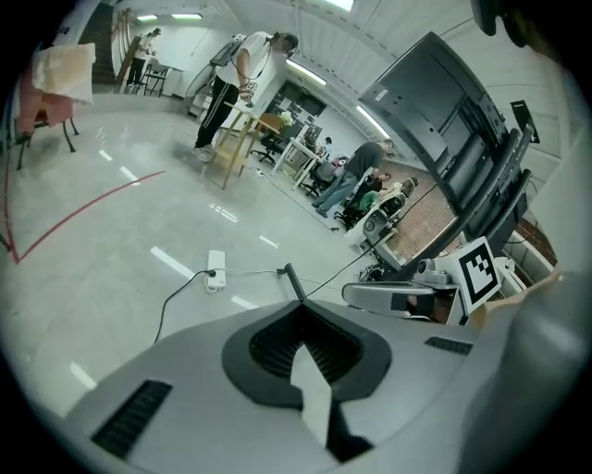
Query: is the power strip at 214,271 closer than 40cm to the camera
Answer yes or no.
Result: No.
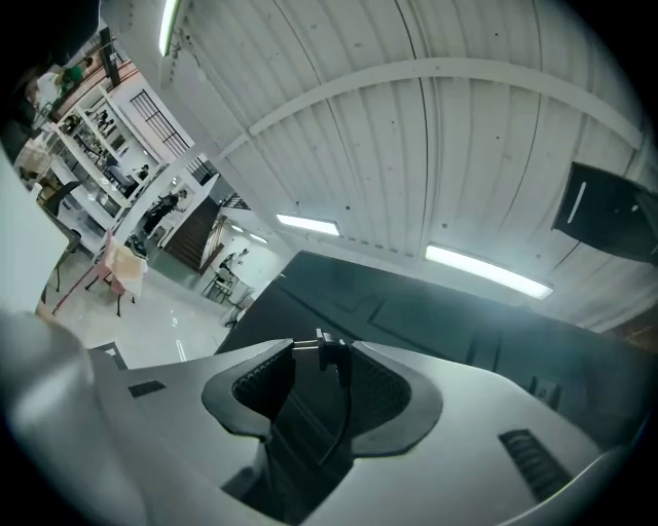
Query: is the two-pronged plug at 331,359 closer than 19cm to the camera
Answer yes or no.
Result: Yes.
